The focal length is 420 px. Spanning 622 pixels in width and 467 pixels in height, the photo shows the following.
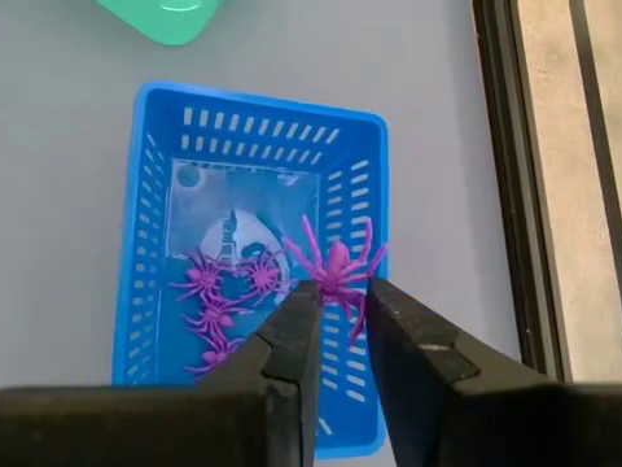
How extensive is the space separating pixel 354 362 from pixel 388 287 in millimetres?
114

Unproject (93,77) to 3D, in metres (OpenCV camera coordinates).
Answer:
(-0.113, -0.081, 0.216)

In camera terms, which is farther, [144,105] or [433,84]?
[433,84]

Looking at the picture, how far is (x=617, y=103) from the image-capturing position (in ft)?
4.860

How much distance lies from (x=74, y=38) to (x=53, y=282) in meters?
0.126

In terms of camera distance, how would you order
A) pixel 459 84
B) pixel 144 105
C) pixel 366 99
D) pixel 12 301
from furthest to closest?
pixel 459 84, pixel 366 99, pixel 12 301, pixel 144 105

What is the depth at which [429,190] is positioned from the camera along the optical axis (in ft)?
0.891

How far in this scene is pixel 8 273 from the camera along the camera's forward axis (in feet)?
0.638

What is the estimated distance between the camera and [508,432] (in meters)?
0.047

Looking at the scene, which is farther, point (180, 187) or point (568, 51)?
point (568, 51)

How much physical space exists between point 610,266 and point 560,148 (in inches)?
16.17

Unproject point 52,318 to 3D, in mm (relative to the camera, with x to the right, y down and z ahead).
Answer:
(-124, 41, 198)

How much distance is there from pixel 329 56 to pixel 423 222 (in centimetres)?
11.8

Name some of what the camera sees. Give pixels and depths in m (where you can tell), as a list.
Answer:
- purple spider trinket [336,270]
- blue tray [148,222]: 0.183 m

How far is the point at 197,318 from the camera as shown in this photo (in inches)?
8.49

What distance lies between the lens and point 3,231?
19.6cm

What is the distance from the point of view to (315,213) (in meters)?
0.241

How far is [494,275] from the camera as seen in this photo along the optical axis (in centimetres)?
27.9
